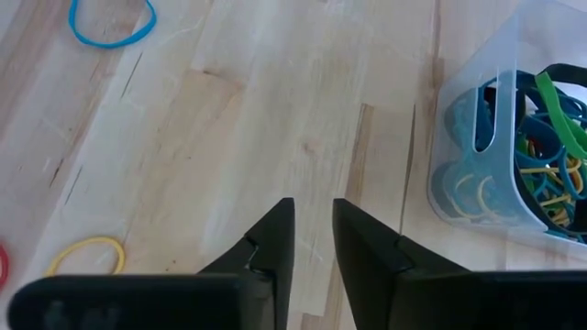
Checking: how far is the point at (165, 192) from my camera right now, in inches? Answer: 7.6 in
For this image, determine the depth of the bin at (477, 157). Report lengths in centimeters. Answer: 17.6 cm
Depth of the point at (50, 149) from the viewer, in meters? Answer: 0.187 m
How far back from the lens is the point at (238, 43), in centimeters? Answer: 22.6 cm
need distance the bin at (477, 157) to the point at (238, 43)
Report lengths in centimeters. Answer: 18.1 cm
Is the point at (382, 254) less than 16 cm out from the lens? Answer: yes
